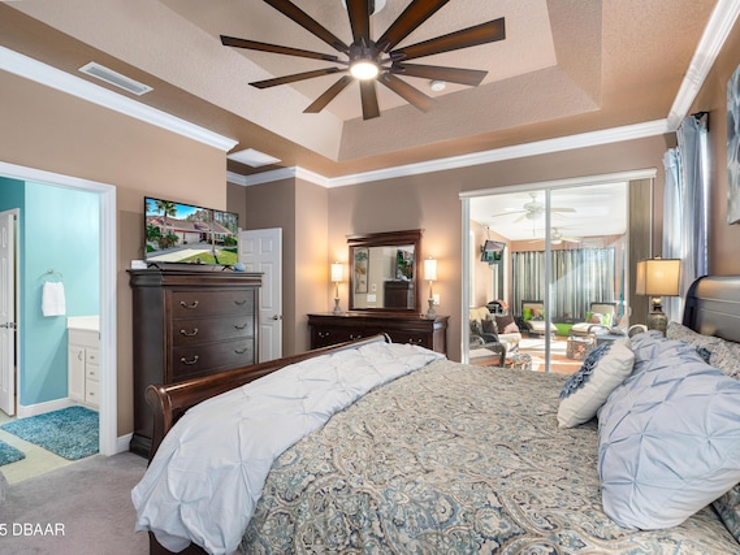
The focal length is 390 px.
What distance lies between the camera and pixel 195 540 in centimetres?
126

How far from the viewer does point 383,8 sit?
261cm

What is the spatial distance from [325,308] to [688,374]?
4642 millimetres

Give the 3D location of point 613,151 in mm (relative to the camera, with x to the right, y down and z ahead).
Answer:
(2407, -1247, 3821)

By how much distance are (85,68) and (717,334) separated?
418cm

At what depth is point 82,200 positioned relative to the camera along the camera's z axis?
14.6ft

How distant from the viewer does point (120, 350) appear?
316cm

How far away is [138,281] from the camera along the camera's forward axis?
3.17 meters

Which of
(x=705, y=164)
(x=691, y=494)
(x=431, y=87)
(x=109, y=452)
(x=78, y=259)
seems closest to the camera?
(x=691, y=494)

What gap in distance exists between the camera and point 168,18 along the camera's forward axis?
2.71 meters

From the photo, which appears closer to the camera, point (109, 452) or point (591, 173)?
point (109, 452)

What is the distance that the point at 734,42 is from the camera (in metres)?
2.04

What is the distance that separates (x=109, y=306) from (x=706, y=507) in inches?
143

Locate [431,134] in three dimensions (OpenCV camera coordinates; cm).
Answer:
(65, -151, 411)

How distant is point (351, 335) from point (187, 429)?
3422 mm

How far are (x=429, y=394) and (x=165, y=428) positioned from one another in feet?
3.92

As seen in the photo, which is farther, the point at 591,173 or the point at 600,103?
the point at 591,173

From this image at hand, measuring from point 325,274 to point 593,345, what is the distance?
11.1 ft

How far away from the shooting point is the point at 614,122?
362 centimetres

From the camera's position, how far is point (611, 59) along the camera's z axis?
2608 mm

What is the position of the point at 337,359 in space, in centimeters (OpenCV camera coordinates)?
(-19, 48, 229)

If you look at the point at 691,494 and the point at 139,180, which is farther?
the point at 139,180

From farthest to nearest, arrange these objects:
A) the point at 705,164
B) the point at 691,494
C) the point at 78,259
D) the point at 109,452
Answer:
the point at 78,259 > the point at 109,452 > the point at 705,164 > the point at 691,494
